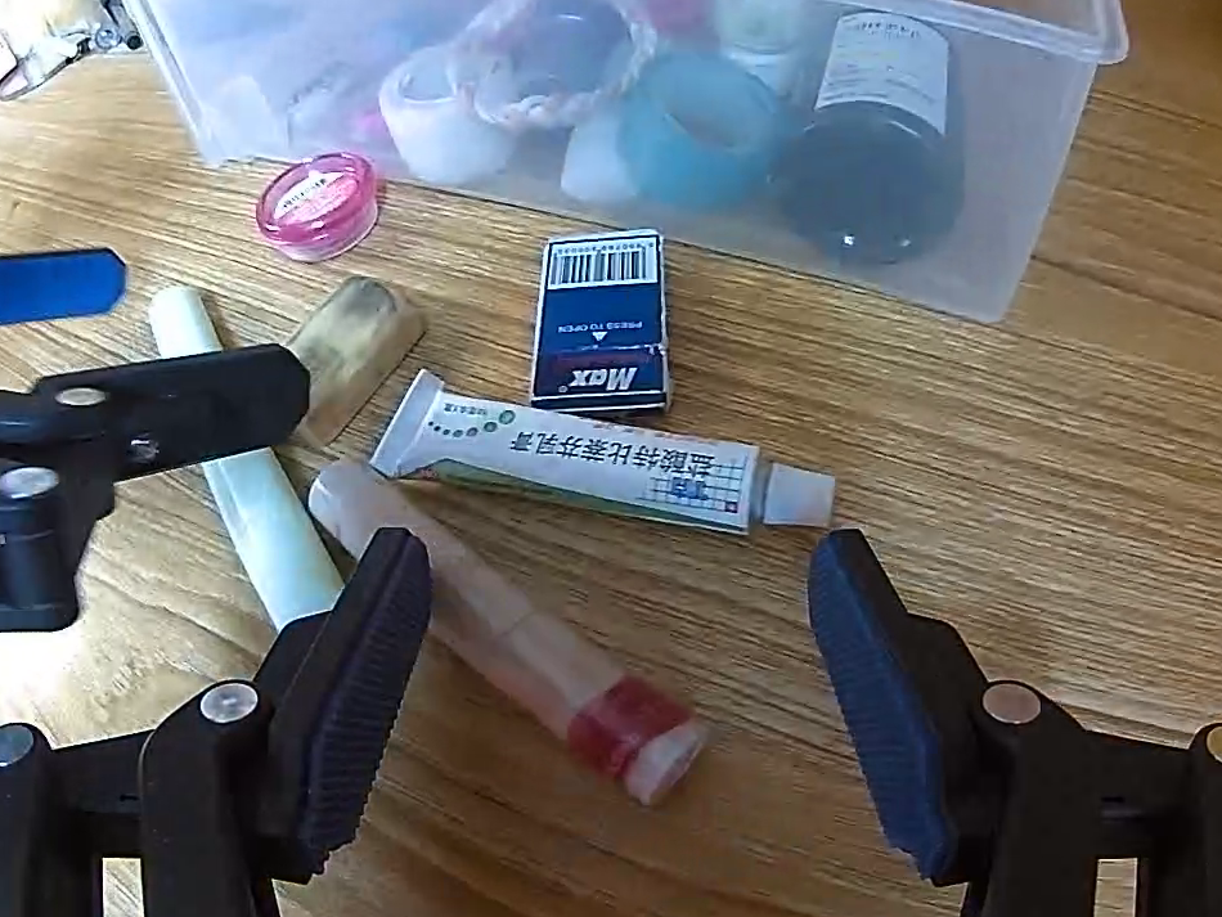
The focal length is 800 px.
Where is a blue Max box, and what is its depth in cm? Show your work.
Location: (603, 324)
Edge pixels: (535, 322), (666, 322)
Size in pixels = 666 − 535 = 131 px
Real size ≈ 2.8 cm
Distance from the camera = focal length × real size ÷ size in pixels = 800 × 2.8 ÷ 131 = 17.1 cm
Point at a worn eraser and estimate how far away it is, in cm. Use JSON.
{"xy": [351, 333], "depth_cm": 16.9}
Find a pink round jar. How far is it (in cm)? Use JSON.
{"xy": [319, 197], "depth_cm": 20.6}
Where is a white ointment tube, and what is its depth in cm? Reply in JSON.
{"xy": [591, 468], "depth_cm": 13.7}
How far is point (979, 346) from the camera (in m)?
0.159
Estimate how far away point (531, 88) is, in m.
0.168
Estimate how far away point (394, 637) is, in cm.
9.6
